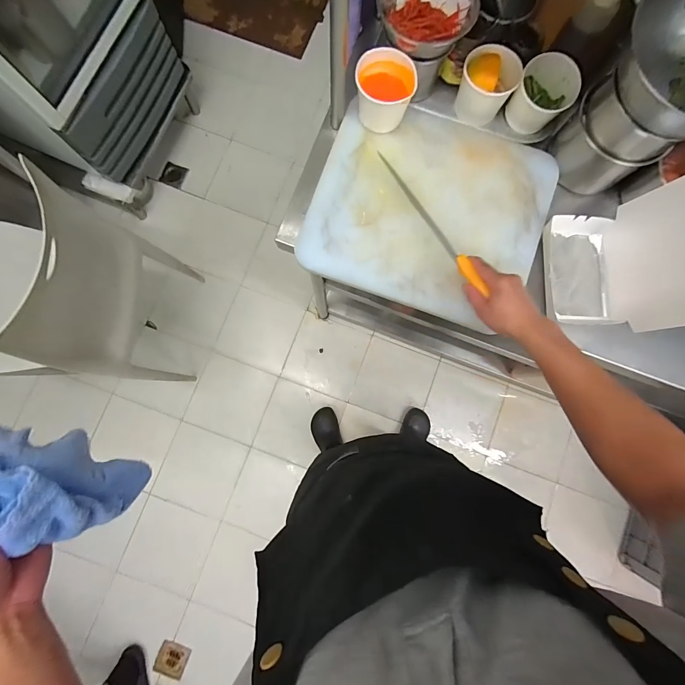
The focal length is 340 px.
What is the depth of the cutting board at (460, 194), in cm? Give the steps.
Edge pixels: (319, 179), (536, 256)
Actual span ≈ 39.9 cm
Apparent span = √((536 − 319)² + (256 − 179)²) = 230 px
Depth = focal length × actual span ÷ apparent span = 340 × 39.9 ÷ 230 = 59.0 cm
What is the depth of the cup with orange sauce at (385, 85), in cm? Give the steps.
Edge pixels: (384, 46), (384, 133)
Actual span ≈ 14.3 cm
Apparent span = 133 − 46 = 87 px
Depth = focal length × actual span ÷ apparent span = 340 × 14.3 ÷ 87 = 55.9 cm
